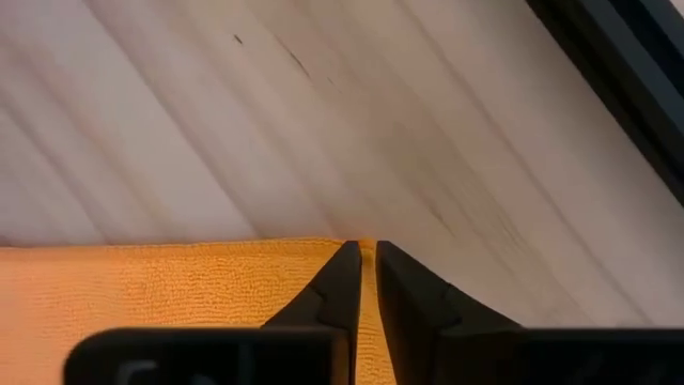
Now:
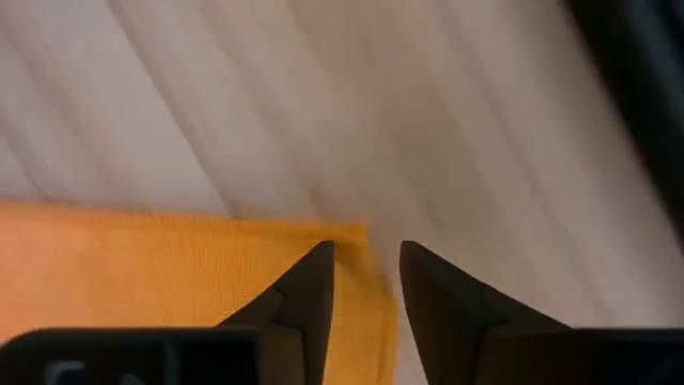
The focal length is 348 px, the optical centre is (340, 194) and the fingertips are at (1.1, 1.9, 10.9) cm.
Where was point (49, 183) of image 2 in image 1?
[110, 228]
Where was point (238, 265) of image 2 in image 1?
[269, 282]
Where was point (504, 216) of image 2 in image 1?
[512, 219]
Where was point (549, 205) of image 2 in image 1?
[556, 204]
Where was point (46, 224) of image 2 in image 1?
[110, 261]
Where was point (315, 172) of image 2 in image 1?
[331, 195]
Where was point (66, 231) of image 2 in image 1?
[126, 266]
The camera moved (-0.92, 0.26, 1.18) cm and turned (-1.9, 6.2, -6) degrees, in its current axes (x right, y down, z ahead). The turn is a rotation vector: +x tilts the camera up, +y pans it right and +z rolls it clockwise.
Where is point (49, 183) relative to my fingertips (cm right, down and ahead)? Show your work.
Same point in image 1: (110, 228)
Lens distortion: small
Without the rotation = (110, 228) rotated by (1.9, -6.2, 6) degrees = (50, 190)
Parallax in y = 190 - 183 = 7 px, too small to triangulate
Depth ~ 12.3 cm
Right of the camera = (x - centre x) * depth / focal length = (49 - 340) * 12.3 / 348 = -10.3 cm
Down from the camera = (y - centre y) * depth / focal length = (183 - 194) * 12.3 / 348 = -0.4 cm
From the fingertips = (right, down, depth) - fingertips = (-10.3, -0.4, 12.3) - (1.1, 1.9, 10.9) = (-11.4, -2.3, 1.4) cm
Is that point where the fingertips would close? no
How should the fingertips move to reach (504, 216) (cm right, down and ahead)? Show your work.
Same point in image 1: (512, 219)
Lens distortion: small
Without the rotation = (512, 219) rotated by (1.9, -6.2, 6) degrees = (464, 222)
Parallax in x = 464 - 504 = -40 px
Pixels from centre = 464 - 340 = 124 px
Depth = (focal length * move right - pixels from centre * move ahead) / parallax = (348 * (-0.92) - 124 * 1.18) / (-40) = (-320.16 - 146.32) / (-40) = -466.48 / (-40) = 11.7 cm
Right of the camera = (x - centre x) * depth / focal length = (504 - 340) * 11.7 / 348 = 5.5 cm
Down from the camera = (y - centre y) * depth / focal length = (216 - 194) * 11.7 / 348 = 0.7 cm
From the fingertips = (right, down, depth) - fingertips = (5.5, 0.7, 11.7) - (1.1, 1.9, 10.9) = (4.4, -1.2, 0.8) cm
Is that point where the fingertips would close? maybe
